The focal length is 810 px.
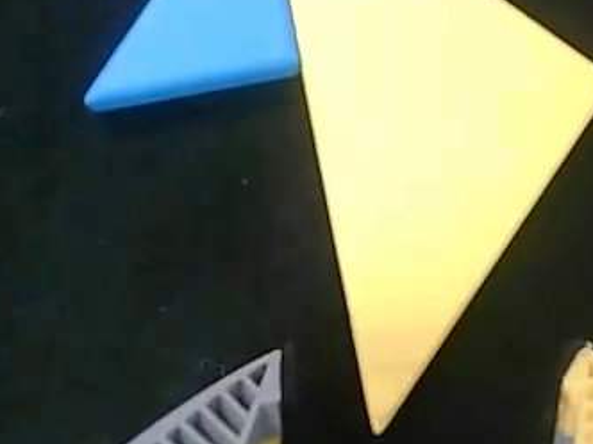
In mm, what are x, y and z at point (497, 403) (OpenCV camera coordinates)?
(33, 30, 132)

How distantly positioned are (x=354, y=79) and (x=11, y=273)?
2.49 inches

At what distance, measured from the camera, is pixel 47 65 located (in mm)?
134

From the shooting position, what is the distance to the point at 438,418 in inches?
5.20

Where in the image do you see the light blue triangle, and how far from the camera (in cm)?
[209, 11], 13.1 cm

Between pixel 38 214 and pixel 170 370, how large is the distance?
1.29 inches

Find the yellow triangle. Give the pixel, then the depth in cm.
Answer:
(427, 157), 13.1 cm

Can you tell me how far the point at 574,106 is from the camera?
5.17 inches

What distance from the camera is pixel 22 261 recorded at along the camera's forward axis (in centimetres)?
13.3

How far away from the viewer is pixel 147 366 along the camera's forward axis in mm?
132

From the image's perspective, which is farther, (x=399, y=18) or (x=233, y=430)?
(x=399, y=18)

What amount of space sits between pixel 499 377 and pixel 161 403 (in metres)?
0.056

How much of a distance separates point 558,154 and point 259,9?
0.053 m

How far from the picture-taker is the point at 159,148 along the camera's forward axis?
0.133 m

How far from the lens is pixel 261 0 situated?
0.431 ft

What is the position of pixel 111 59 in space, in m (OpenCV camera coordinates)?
(-0.029, -0.025, 0.130)

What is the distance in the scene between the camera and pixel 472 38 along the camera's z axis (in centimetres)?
13.2
